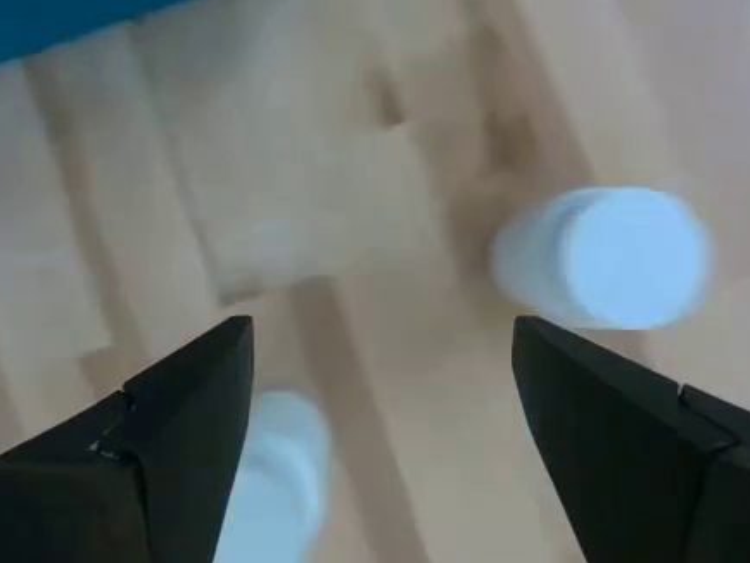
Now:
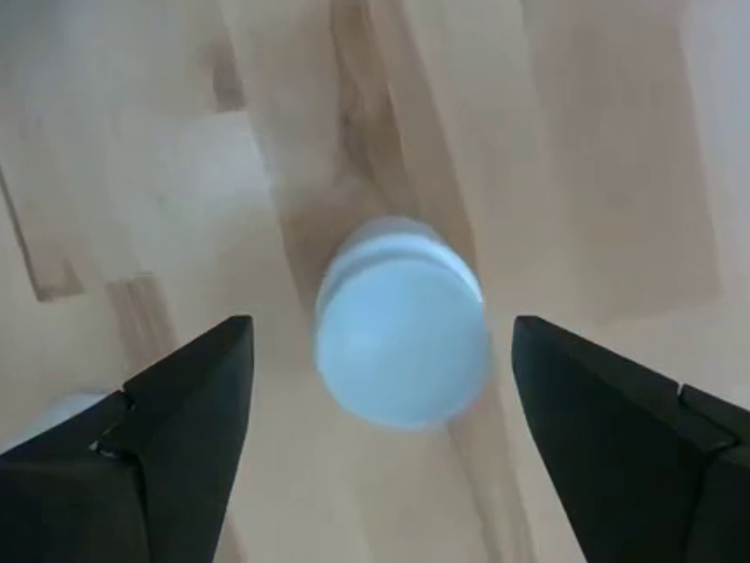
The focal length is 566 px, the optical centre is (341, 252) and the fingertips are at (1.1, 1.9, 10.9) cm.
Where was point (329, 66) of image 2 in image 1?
[471, 83]
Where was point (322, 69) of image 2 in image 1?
[466, 86]
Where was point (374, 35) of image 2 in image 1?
[506, 54]
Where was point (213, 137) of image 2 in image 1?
[377, 150]
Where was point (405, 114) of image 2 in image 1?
[536, 115]
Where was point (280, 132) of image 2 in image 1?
[434, 141]
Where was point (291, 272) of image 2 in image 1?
[452, 258]
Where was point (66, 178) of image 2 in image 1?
[248, 193]
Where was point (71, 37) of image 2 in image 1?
[253, 75]
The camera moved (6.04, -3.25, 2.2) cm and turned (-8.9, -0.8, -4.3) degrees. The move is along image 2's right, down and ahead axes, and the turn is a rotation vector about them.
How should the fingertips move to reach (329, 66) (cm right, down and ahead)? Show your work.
Match in image 1: (471, 83)
Lens distortion: small
Without the rotation = (471, 83) rotated by (8.9, 0.8, 4.3) degrees = (504, -7)
Parallax in x = 504 - 329 = 175 px
Pixels from centre = 504 - 341 = 163 px
Depth = (focal length · move right - pixels from centre · move ahead) / parallax = (566 · 6.04 - 163 · 2.2) / 175 = (3418.64 - 358.6) / 175 = 3060.04 / 175 = 17.5 cm
Right of the camera = (x - centre x) · depth / focal length = (329 - 341) · 17.5 / 566 = -0.4 cm
Down from the camera = (y - centre y) · depth / focal length = (66 - 252) · 17.5 / 566 = -5.8 cm
Offset = (right, down, depth) - fingertips = (-0.4, -5.8, 17.5) - (1.1, 1.9, 10.9) = (-1.5, -7.7, 6.6) cm
Between the fingers? no
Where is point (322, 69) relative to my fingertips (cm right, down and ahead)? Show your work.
Match in image 1: (466, 86)
Lens distortion: small
Without the rotation = (466, 86) rotated by (8.9, 0.8, 4.3) degrees = (498, -4)
Parallax in x = 498 - 322 = 176 px
Pixels from centre = 498 - 341 = 157 px
Depth = (focal length · move right - pixels from centre · move ahead) / parallax = (566 · 6.04 - 157 · 2.2) / 176 = (3418.64 - 345.4) / 176 = 3073.24 / 176 = 17.5 cm
Right of the camera = (x - centre x) · depth / focal length = (322 - 341) · 17.5 / 566 = -0.6 cm
Down from the camera = (y - centre y) · depth / focal length = (69 - 252) · 17.5 / 566 = -5.7 cm
Offset = (right, down, depth) - fingertips = (-0.6, -5.7, 17.5) - (1.1, 1.9, 10.9) = (-1.7, -7.6, 6.6) cm
Between the fingers? no
